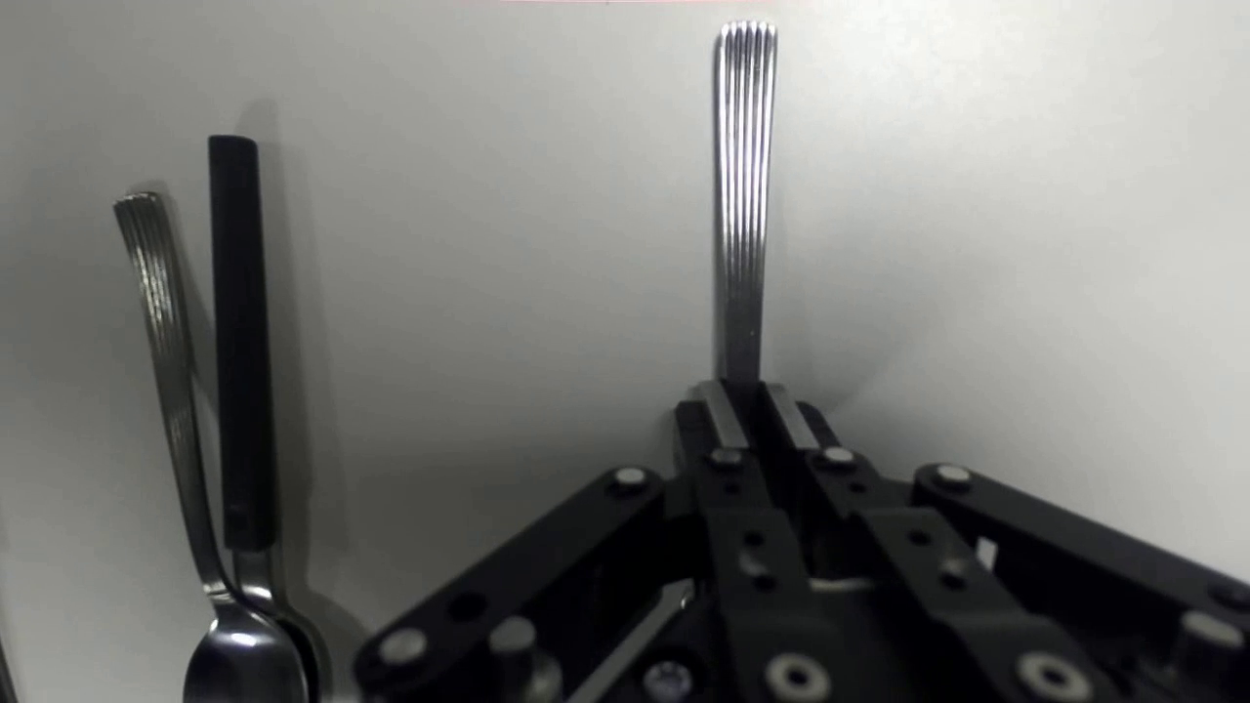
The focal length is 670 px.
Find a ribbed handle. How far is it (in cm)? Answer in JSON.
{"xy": [744, 177], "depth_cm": 16.0}
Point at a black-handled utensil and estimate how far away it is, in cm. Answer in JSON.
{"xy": [238, 343], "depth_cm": 17.9}
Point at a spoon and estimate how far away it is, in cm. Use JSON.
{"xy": [244, 663], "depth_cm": 18.8}
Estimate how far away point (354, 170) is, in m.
0.175
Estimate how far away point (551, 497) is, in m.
0.183
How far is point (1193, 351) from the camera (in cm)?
15.4
